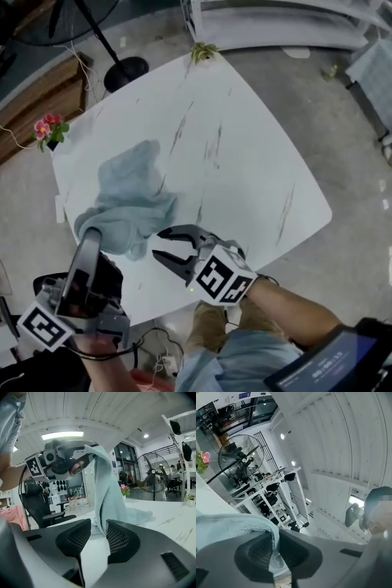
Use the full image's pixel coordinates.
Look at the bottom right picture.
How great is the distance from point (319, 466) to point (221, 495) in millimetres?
2905

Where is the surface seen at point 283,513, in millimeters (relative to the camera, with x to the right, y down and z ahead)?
(-269, 660, 1932)

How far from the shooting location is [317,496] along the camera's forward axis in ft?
10.24

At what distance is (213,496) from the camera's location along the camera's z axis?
260mm

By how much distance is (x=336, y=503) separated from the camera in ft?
7.93

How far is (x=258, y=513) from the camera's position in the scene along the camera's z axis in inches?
62.37

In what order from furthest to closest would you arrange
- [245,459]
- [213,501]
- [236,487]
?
1. [236,487]
2. [245,459]
3. [213,501]

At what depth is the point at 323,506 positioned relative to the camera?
10.371ft

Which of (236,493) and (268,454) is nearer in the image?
(236,493)

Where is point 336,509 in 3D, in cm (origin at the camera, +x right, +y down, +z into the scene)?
(163.0, 69.8, 256.7)

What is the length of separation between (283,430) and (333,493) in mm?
6107

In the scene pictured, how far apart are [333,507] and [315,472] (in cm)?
147.3

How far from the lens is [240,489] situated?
7.655 ft

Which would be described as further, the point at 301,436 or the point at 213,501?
the point at 301,436

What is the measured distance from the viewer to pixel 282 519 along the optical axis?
6.379 feet

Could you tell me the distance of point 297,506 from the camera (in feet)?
8.73

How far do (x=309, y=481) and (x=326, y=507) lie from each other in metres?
1.39

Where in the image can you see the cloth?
[196, 532]
